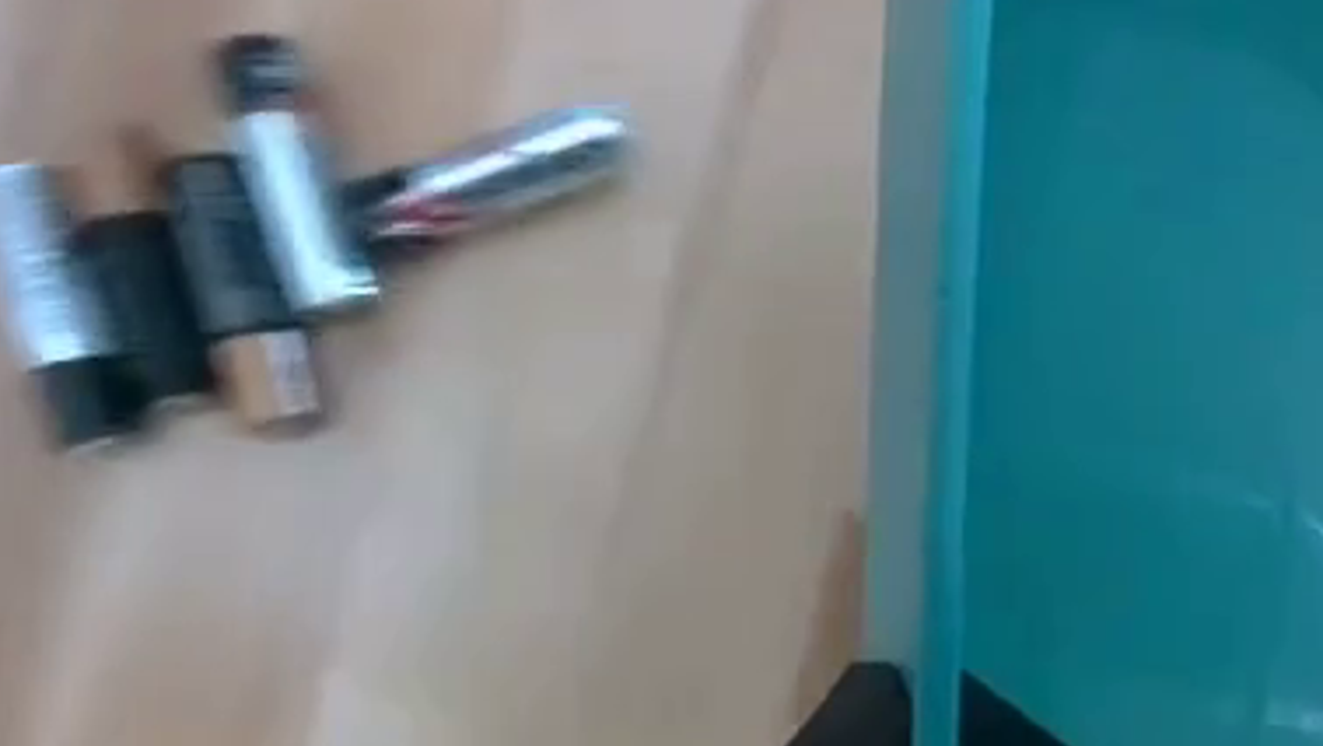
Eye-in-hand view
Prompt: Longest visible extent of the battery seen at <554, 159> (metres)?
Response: 0.052

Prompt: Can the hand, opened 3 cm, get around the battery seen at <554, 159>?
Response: Yes.

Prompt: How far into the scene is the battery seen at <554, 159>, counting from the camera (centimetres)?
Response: 20.5

